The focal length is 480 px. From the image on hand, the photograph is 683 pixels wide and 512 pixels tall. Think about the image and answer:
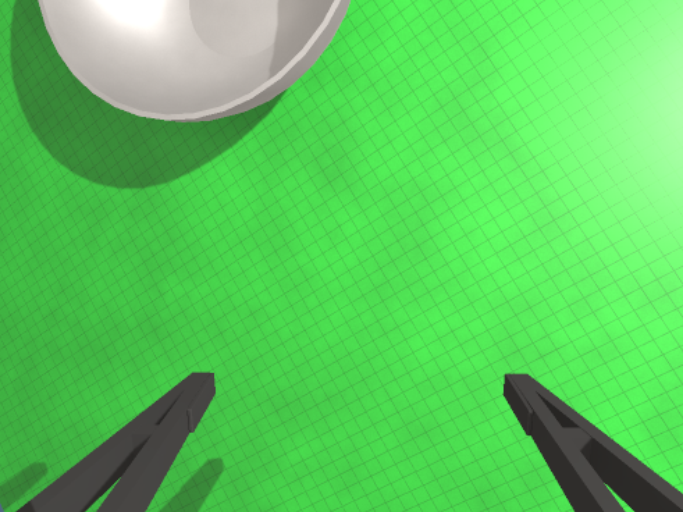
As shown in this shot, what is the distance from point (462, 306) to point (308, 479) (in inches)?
6.03

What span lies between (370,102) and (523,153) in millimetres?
98

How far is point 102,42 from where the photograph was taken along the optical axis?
0.303 metres

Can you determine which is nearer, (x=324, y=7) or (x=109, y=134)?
(x=324, y=7)

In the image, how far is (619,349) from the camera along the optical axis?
0.266 meters

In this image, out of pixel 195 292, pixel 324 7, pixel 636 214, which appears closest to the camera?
pixel 636 214

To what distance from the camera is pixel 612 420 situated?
26.7 centimetres

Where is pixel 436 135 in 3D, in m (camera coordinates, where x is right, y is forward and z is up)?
(0.057, 0.290, 0.073)

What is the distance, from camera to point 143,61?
1.031 feet

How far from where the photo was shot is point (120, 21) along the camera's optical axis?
12.41 inches

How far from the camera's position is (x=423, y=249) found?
29.3 cm

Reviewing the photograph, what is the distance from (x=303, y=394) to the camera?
315 mm

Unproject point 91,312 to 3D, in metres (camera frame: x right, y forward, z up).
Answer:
(-0.188, 0.359, -0.042)

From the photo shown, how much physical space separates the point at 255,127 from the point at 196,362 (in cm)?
16.8

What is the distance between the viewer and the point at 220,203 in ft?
1.081

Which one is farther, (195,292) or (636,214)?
(195,292)

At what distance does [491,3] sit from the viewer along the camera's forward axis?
28.1 cm

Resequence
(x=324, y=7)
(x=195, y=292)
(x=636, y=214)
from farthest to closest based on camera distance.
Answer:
(x=195, y=292) → (x=324, y=7) → (x=636, y=214)

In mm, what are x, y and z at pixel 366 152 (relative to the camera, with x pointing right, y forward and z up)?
(16, 302, 65)

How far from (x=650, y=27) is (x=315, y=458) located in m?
0.321

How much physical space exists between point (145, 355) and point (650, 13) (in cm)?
38.1

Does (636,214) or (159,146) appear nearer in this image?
(636,214)

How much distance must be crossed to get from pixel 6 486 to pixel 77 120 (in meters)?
0.296
